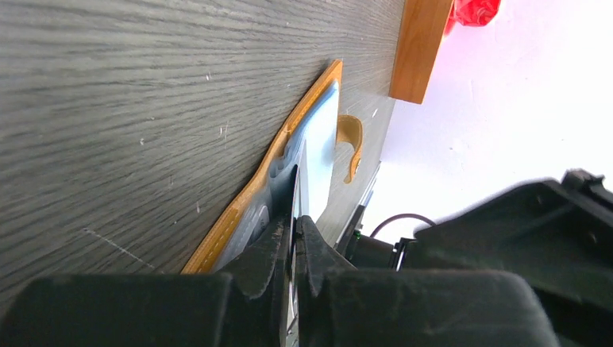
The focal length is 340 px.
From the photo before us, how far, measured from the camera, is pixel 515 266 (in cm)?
16.1

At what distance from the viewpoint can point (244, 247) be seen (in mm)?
122

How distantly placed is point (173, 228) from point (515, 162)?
0.72 meters

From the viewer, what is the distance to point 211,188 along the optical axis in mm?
98

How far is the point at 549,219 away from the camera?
176 millimetres

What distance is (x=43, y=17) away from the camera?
44mm

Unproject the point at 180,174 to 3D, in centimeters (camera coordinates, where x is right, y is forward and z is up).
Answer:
(-3.0, 8.2, 0.0)

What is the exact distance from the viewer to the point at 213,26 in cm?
7.8

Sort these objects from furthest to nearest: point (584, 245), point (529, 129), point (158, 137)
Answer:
point (529, 129), point (584, 245), point (158, 137)

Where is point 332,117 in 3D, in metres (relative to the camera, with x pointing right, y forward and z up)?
(0.013, 0.176, 0.028)

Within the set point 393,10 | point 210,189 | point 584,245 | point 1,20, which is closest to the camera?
point 1,20

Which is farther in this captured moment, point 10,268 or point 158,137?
point 158,137

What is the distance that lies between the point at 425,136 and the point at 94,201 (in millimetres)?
711

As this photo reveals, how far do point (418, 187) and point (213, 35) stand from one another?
2.364 feet

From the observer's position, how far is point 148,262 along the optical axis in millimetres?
80

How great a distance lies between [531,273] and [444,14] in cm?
30.8

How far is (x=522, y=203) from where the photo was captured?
19.0 cm

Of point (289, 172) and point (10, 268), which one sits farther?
point (289, 172)

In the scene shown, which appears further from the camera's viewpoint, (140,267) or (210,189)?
(210,189)

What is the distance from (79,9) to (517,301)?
0.215ft

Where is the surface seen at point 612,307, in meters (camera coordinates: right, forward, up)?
(0.128, 0.145, -0.056)

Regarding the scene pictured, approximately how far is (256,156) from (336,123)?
0.256ft

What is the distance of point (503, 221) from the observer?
0.602 ft
